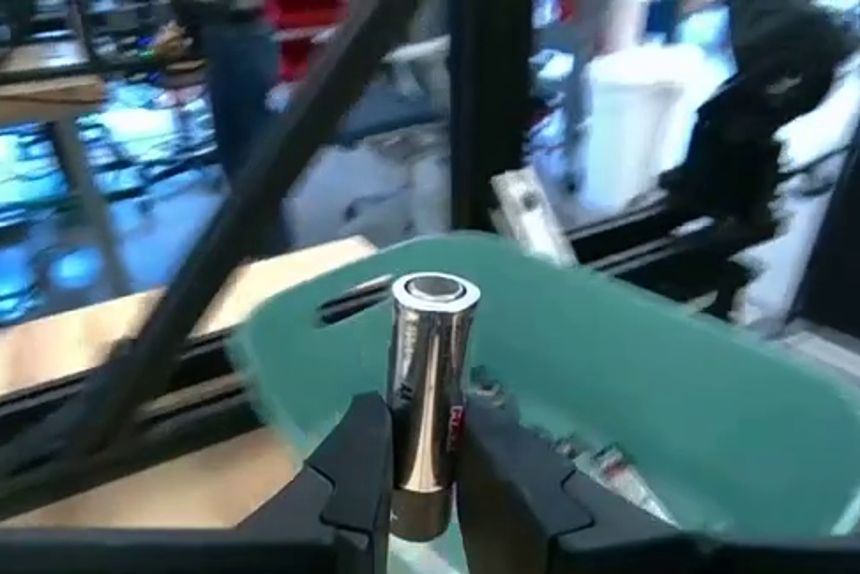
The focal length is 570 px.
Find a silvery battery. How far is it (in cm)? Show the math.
Pixel: (428, 380)
Opposite edges: (390, 405), (462, 408)
Size in the image = √((462 - 390)² + (408 - 405)²) = 72 px
Real size ≈ 1.1 cm
Distance = focal length · real size / size in the image = 570 · 1.1 / 72 = 8.7 cm
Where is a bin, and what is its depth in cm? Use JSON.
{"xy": [717, 415], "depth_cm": 22.4}
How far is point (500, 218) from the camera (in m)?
0.297
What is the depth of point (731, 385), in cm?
21.5
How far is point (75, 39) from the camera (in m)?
1.534
